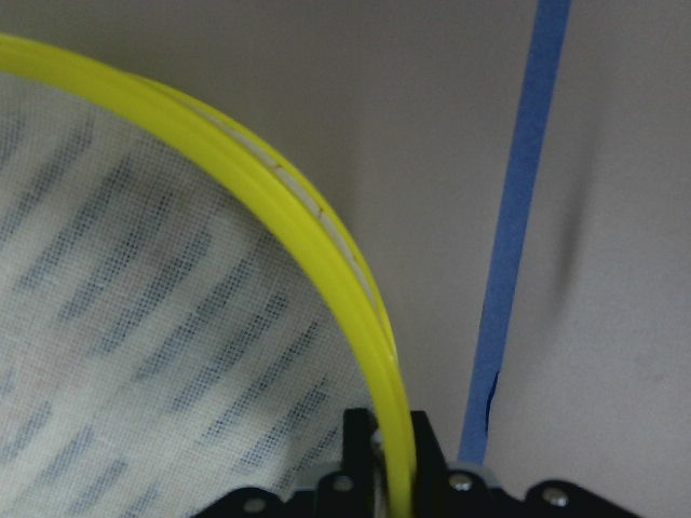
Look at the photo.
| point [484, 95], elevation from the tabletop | 0.0 cm |
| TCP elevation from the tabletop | 2.0 cm |
